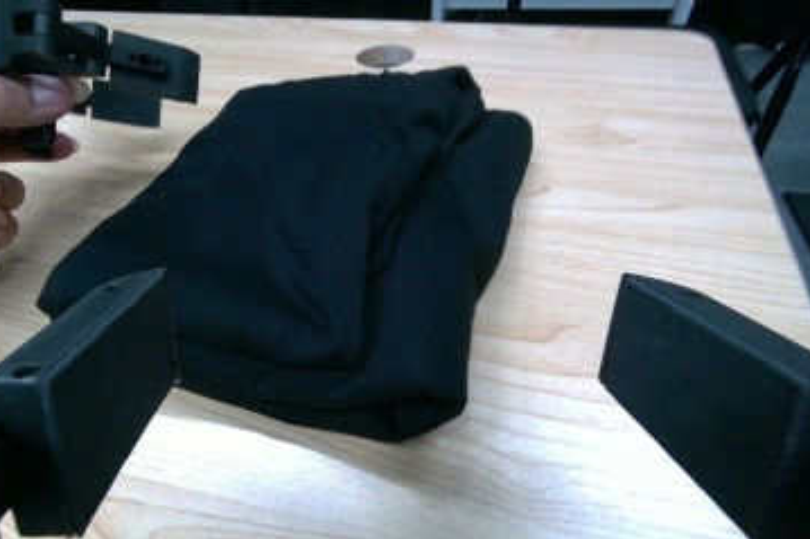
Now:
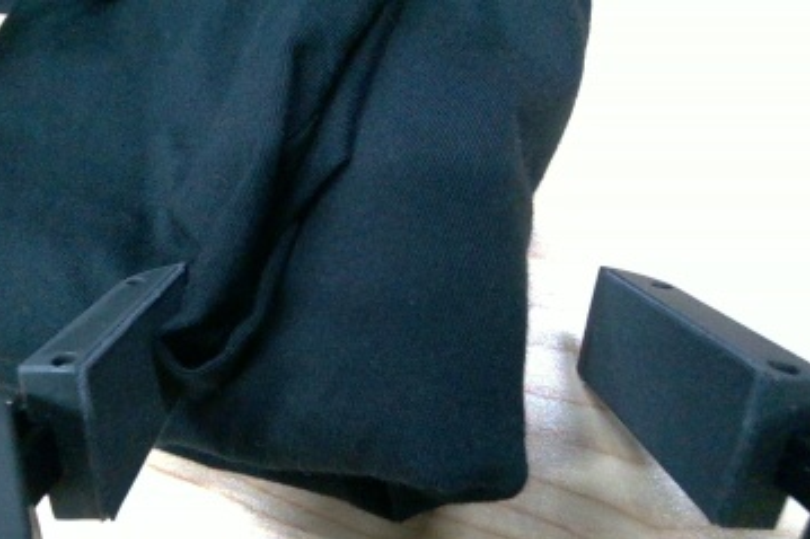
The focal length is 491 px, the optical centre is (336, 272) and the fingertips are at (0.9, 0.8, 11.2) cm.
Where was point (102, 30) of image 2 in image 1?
[240, 175]
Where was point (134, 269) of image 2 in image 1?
[278, 308]
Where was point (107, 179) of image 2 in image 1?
[243, 256]
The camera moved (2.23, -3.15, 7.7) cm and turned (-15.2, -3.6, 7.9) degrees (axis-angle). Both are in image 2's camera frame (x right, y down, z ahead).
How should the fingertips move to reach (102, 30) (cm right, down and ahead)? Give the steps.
In image 1: (240, 175)
Lens distortion: small
With the camera's turn undone = (240, 175) rotated by (15.2, 3.6, -7.9) degrees = (242, 45)
Disparity in x = 242 - 102 = 140 px
Pixels from centre = 242 - 336 = -94 px
Depth = (focal length * move right - pixels from centre * move ahead) / disparity = (491 * 2.23 - (-94) * 7.7) / 140 = (1094.93 - (-723.8)) / 140 = 1818.73 / 140 = 13.0 cm
Right of the camera = (x - centre x) * depth / focal length = (102 - 336) * 13.0 / 491 = -6.2 cm
Down from the camera = (y - centre y) * depth / focal length = (30 - 272) * 13.0 / 491 = -6.4 cm
From the fingertips = (right, down, depth) - fingertips = (-6.2, -6.4, 13.0) - (0.9, 0.8, 11.2) = (-7.1, -7.2, 1.8) cm
Between the fingers? no
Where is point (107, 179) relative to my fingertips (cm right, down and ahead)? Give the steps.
In image 1: (243, 256)
Lens distortion: small
With the camera's turn undone = (243, 256) rotated by (15.2, 3.6, -7.9) degrees = (261, 134)
Disparity in x = 261 - 107 = 154 px
Pixels from centre = 261 - 336 = -75 px
Depth = (focal length * move right - pixels from centre * move ahead) / disparity = (491 * 2.23 - (-75) * 7.7) / 154 = (1094.93 - (-577.5)) / 154 = 1672.43 / 154 = 10.9 cm
Right of the camera = (x - centre x) * depth / focal length = (107 - 336) * 10.9 / 491 = -5.1 cm
Down from the camera = (y - centre y) * depth / focal length = (179 - 272) * 10.9 / 491 = -2.1 cm
From the fingertips = (right, down, depth) - fingertips = (-5.1, -2.1, 10.9) - (0.9, 0.8, 11.2) = (-6.0, -2.9, -0.3) cm
Between the fingers? no
